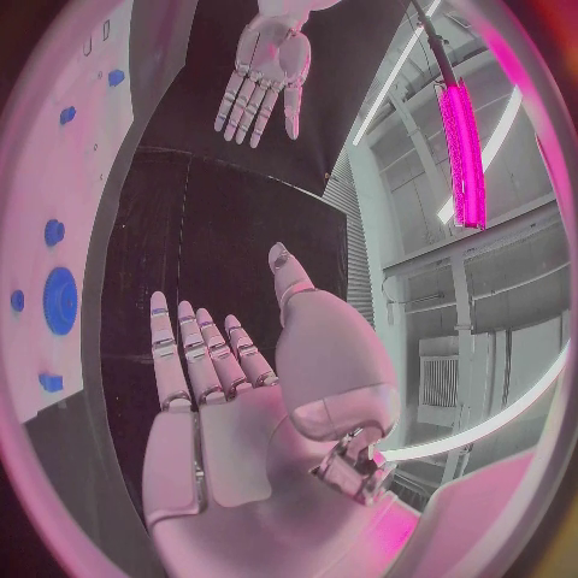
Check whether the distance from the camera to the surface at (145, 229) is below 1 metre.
Yes
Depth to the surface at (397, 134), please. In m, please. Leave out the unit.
1.92
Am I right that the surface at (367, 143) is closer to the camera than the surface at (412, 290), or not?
No
